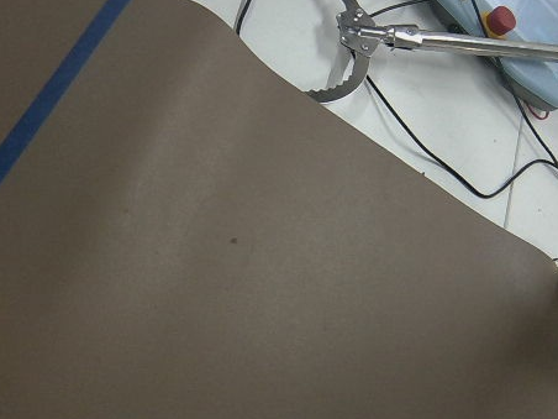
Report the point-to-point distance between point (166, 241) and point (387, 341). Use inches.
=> 5.6
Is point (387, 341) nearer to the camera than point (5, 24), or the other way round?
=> point (5, 24)
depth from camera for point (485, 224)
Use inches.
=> 16.2
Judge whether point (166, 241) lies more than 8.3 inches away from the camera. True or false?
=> true
